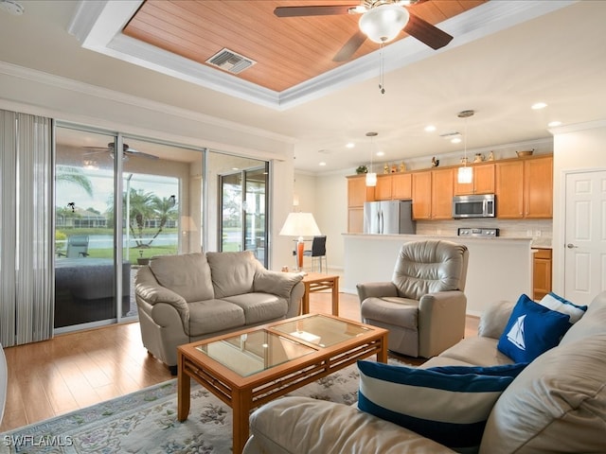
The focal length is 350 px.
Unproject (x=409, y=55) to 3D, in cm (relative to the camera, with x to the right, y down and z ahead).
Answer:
(89, -144, 291)

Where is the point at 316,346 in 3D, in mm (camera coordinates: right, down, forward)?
(85, 740, 2150)

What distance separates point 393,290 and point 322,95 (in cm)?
218

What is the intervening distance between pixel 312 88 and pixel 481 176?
395 centimetres

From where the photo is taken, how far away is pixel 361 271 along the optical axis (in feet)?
18.4

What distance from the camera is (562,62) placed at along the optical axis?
9.70 feet

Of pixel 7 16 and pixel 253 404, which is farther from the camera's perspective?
pixel 7 16

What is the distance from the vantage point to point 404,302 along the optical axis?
325 cm

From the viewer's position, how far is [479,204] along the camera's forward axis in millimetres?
6164

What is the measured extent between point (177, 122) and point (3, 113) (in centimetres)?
167

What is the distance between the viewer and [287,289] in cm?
352

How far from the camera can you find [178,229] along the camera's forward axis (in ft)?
14.9

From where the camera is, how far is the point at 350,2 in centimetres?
238

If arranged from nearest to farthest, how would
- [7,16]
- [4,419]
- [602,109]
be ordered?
1. [4,419]
2. [7,16]
3. [602,109]

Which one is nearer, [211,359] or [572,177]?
[211,359]

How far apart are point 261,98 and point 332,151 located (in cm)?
291

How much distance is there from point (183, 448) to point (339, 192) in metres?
7.65

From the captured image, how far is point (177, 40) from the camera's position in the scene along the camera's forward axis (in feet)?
9.45

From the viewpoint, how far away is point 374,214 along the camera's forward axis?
7.40 m

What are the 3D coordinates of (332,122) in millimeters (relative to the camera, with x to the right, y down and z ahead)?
(406, -1426, 4746)

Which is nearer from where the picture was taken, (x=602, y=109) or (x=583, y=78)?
(x=583, y=78)

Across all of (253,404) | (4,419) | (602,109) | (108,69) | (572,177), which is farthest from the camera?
(572,177)

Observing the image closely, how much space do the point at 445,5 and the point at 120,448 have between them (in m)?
3.34
